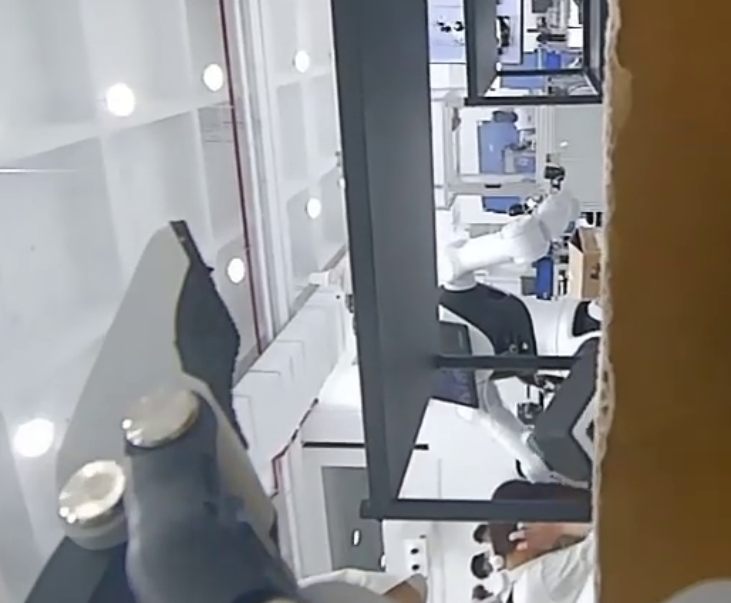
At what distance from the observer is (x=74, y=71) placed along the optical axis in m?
4.75

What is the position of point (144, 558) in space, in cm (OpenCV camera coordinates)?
(-2.1, 2.5, 8.3)

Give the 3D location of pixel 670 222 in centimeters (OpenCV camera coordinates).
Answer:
(5.1, -1.0, 11.3)

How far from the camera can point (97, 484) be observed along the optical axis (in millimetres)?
97

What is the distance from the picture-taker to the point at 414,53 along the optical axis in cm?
83.7

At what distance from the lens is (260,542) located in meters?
0.09

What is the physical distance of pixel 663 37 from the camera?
0.349 ft

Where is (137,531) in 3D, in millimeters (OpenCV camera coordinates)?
(-22, 24, 85)

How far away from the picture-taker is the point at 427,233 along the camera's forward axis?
0.94m

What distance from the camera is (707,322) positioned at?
0.382ft

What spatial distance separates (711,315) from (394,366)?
2.329ft

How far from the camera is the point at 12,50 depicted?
14.412 feet

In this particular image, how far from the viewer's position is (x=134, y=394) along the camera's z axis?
103 mm
